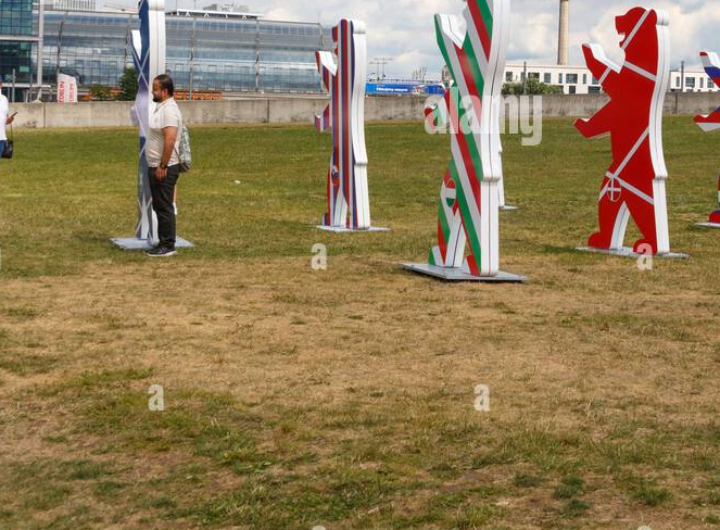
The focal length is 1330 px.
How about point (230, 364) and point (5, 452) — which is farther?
point (230, 364)

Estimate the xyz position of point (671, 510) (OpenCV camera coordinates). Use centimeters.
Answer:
(137, 109, 584)

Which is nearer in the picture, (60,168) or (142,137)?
(142,137)

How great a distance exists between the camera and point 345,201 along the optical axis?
17.6m

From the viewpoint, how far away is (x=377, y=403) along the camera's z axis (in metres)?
7.92

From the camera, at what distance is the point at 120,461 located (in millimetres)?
7028

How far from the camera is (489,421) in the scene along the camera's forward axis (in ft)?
24.3

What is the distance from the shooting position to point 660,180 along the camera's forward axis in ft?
47.3

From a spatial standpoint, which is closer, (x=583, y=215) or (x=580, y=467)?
(x=580, y=467)

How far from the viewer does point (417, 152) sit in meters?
34.2

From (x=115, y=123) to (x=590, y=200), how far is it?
35110 millimetres

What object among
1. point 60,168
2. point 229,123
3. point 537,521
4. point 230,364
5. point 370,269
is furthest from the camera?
point 229,123

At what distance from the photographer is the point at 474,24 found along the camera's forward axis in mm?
12553

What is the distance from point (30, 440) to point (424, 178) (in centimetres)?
1953

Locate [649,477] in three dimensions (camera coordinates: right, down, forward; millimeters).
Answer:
(1386, 1017, 6338)

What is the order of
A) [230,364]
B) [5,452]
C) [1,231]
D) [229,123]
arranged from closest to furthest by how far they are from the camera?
[5,452] → [230,364] → [1,231] → [229,123]

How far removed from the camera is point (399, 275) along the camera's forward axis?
529 inches

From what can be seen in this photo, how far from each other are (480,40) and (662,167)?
317cm

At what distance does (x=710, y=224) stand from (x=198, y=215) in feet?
24.2

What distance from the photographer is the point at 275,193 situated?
23.4m

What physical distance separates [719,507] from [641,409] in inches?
70.5

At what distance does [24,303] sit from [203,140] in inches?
1146

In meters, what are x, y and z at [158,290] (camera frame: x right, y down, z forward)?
(-1.84, 0.23, 12.43)
